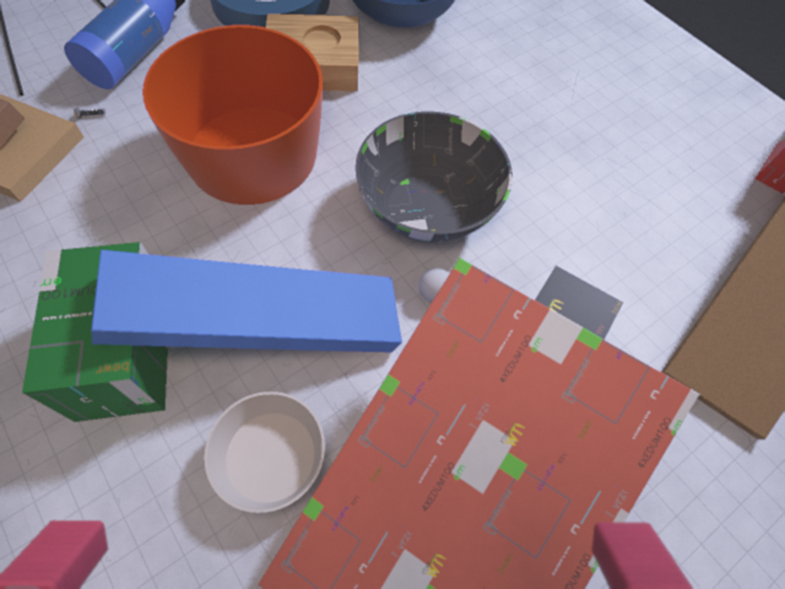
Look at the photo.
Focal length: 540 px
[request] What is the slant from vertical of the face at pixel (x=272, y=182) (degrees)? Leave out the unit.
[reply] 9
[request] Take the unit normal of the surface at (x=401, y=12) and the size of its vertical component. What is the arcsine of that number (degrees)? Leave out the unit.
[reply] 8
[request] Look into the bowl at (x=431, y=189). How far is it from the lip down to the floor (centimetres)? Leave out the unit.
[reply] 4.3
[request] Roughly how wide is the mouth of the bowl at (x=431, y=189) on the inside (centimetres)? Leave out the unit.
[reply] 10.7
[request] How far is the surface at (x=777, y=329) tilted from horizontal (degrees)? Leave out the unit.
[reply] 17
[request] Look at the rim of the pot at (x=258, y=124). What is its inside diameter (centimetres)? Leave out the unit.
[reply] 11.8
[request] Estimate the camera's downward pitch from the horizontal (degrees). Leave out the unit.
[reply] 62
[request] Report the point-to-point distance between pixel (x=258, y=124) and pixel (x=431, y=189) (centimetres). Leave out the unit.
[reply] 15.7
